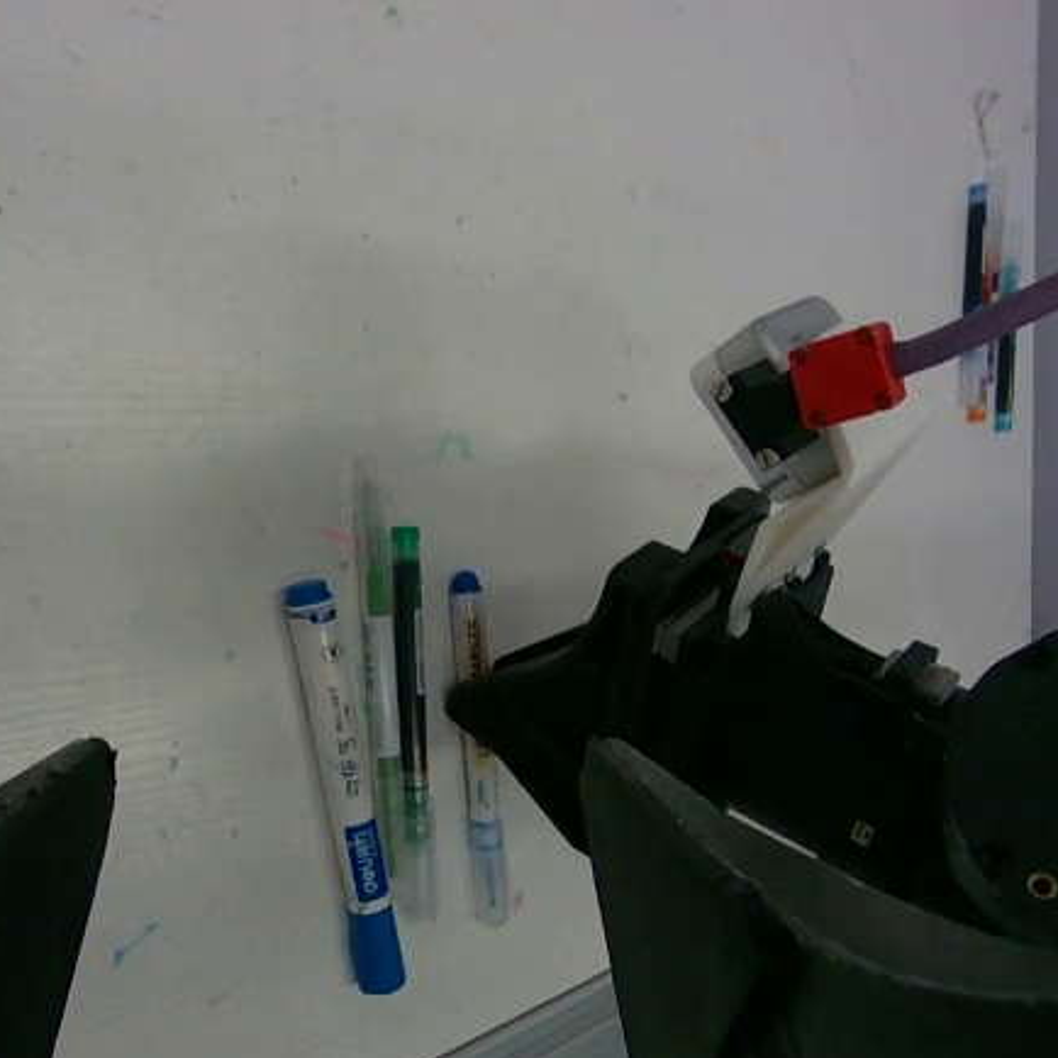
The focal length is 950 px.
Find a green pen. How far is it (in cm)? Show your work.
Position in the image: (366, 493)
Opposite edges: (369, 476), (392, 872)
Size in the image = sqrt((392 - 369)^2 + (872 - 476)^2) = 397 px
Real size ≈ 13.7 cm
Distance from the camera = focal length * real size / size in the image = 950 * 13.7 / 397 = 32.8 cm
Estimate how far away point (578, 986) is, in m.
0.40
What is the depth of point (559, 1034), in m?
0.39
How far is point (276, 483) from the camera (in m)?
0.30
